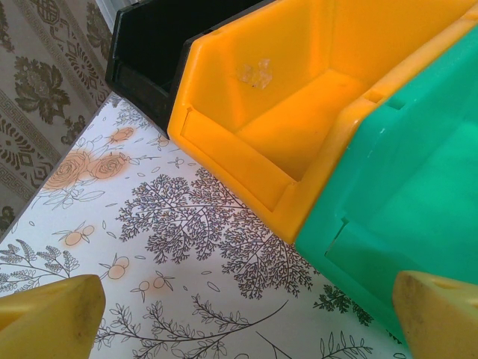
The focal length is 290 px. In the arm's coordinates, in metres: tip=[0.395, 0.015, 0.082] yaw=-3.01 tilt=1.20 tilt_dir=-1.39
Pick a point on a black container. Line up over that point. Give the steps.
Black container: at (154, 34)
Going straight down, the gripper lands at: (266, 340)
Offset right in the picture ~ -0.084 m
Offset up in the picture ~ 0.250 m
Picture right, in the arm's axes = (cos(yaw), sin(yaw)) = (cos(-3.01), sin(-3.01)) = (-0.991, -0.131)
Picture up, in the arm's axes = (-sin(yaw), cos(yaw)) = (0.131, -0.991)
Move = offset right * picture right + offset up * picture up = -0.084 * (-0.991, -0.131) + 0.250 * (0.131, -0.991) = (0.116, -0.237) m
New position = tip + move = (0.395, 0.015) + (0.116, -0.237) = (0.511, -0.222) m
Distance to move = sqrt(0.116**2 + (-0.237)**2) = 0.264 m
Lined up to begin with (within 0.02 m)? 0.264 >= 0.02, so no
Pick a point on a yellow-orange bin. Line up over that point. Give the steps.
Yellow-orange bin: at (279, 86)
Going straight down, the gripper lands at: (266, 340)
Offset right in the picture ~ 0.026 m
Offset up in the picture ~ 0.183 m
Picture right, in the arm's axes = (cos(yaw), sin(yaw)) = (cos(-3.01), sin(-3.01)) = (-0.991, -0.131)
Picture up, in the arm's axes = (-sin(yaw), cos(yaw)) = (0.131, -0.991)
Move = offset right * picture right + offset up * picture up = 0.026 * (-0.991, -0.131) + 0.183 * (0.131, -0.991) = (-0.002, -0.185) m
New position = tip + move = (0.395, 0.015) + (-0.002, -0.185) = (0.393, -0.170) m
Distance to move = sqrt((-0.002)**2 + (-0.185)**2) = 0.185 m
Lined up to begin with (within 0.02 m)? 0.185 >= 0.02, so no
